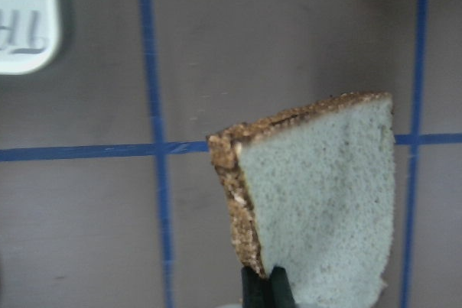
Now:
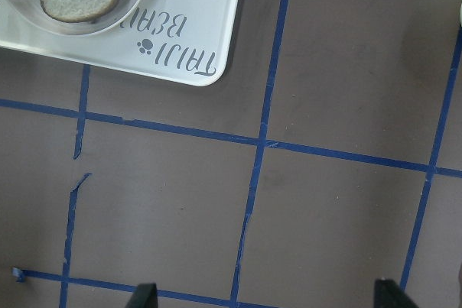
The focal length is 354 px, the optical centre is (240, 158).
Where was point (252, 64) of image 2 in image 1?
[113, 22]
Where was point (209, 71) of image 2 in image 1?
[37, 45]
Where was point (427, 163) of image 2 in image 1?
[408, 131]
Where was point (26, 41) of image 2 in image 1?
out of view
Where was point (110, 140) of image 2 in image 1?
out of view
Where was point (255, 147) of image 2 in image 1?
[151, 157]
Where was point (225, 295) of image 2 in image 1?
out of view
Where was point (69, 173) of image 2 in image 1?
out of view
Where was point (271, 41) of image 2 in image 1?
out of view
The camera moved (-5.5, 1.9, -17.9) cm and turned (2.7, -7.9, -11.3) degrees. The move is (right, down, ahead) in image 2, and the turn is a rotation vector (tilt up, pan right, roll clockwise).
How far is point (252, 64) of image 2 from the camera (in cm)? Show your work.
In image 1: (113, 22)
Lens distortion: small
With the camera's turn undone = (113, 22) rotated by (-2.7, 7.9, 11.3) degrees = (193, 29)
Disparity in x = 193 - 252 = -59 px
Pixels from centre = 193 - 240 = -47 px
Depth = (focal length * move right - pixels from centre * move ahead) / disparity = (354 * (-5.5) - (-47) * (-17.9)) / (-59) = (-1947 - 841.3) / (-59) = -2788.3 / (-59) = 47.3 cm
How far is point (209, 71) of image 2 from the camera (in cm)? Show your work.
In image 1: (37, 45)
Lens distortion: small
With the camera's turn undone = (37, 45) rotated by (-2.7, 7.9, 11.3) degrees = (122, 39)
Disparity in x = 122 - 209 = -87 px
Pixels from centre = 122 - 240 = -118 px
Depth = (focal length * move right - pixels from centre * move ahead) / disparity = (354 * (-5.5) - (-118) * (-17.9)) / (-87) = (-1947 - 2112.2) / (-87) = -4059.2 / (-87) = 46.7 cm
